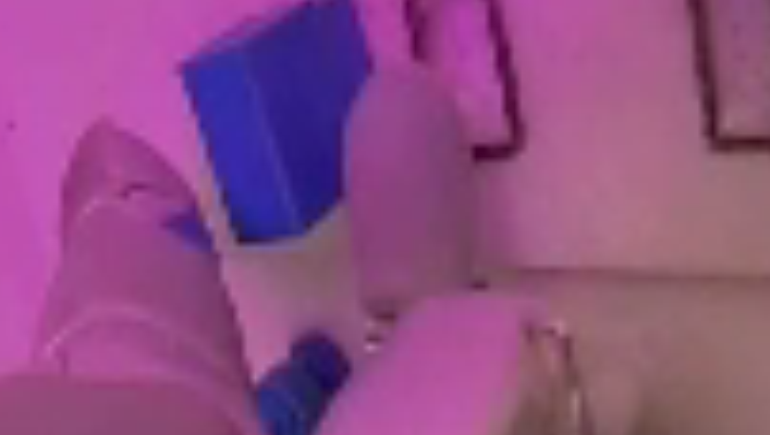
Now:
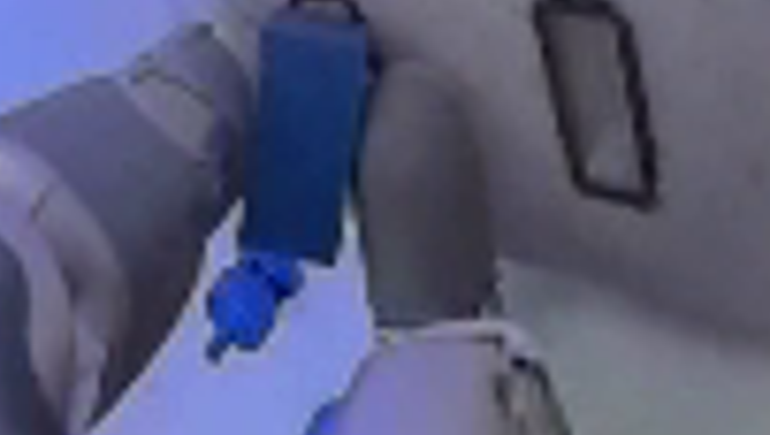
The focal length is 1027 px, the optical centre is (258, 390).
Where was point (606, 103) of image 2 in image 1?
[748, 28]
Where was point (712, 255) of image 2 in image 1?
out of view
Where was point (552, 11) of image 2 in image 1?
out of view
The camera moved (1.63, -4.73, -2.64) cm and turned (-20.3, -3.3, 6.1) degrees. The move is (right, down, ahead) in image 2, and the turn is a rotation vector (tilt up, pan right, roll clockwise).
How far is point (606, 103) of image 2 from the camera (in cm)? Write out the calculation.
In image 1: (748, 28)
Lens distortion: too large to triangulate
Depth ~ 11.0 cm
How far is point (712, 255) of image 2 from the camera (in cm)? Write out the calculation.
In image 1: out of view, so can't triangulate
Depth ~ 11.4 cm
